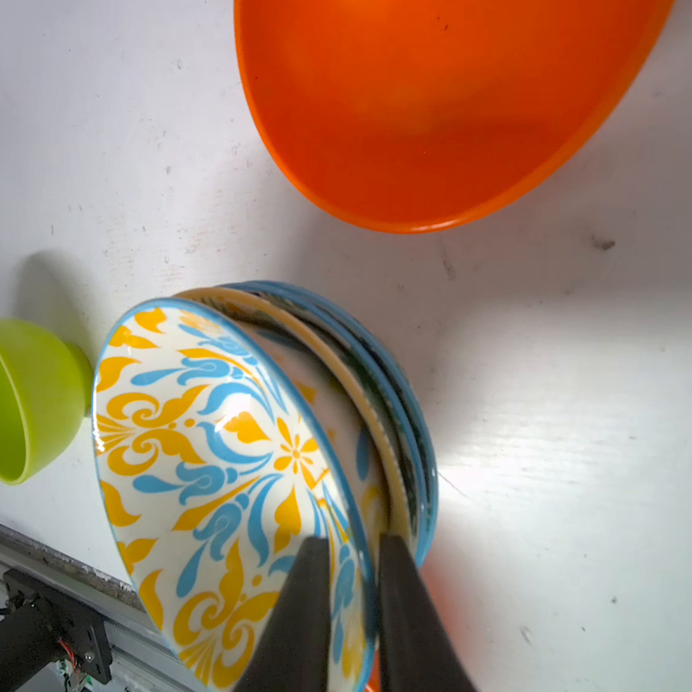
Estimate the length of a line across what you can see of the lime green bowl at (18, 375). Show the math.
Real size ≈ 10.6 cm
Edges: (18, 319), (18, 483)
Size in pixels = 483 − 319 = 164 px
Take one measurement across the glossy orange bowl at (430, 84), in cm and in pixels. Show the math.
Real size ≈ 9.9 cm
Edges: (248, 102), (617, 102)
Size in pixels = 617 − 248 = 369 px
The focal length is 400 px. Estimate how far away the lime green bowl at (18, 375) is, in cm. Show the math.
Distance from the camera = focal length × real size / size in pixels = 400 × 10.6 / 164 = 25.9 cm
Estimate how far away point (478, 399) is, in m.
0.168
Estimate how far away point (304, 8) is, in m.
0.129
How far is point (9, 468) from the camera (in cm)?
28.8
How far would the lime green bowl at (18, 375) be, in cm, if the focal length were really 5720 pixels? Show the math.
Distance from the camera = focal length × real size / size in pixels = 5720 × 10.6 / 164 = 369.7 cm
